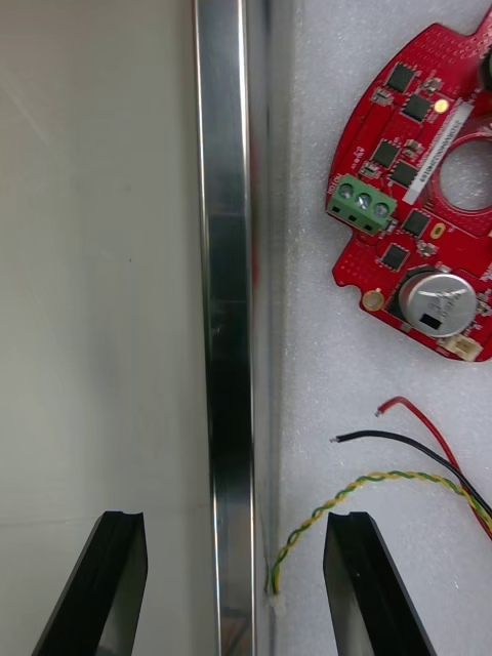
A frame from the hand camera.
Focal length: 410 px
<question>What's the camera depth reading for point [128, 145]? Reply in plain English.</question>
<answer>Point [128, 145] has a depth from the camera of 4.5 inches.</answer>
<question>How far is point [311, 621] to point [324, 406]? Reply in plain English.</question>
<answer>Between point [311, 621] and point [324, 406], the distance is 3.3 inches.</answer>
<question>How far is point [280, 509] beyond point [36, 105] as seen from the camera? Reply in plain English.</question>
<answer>With point [36, 105] set to zero depth, point [280, 509] sits at 0.9 inches.</answer>
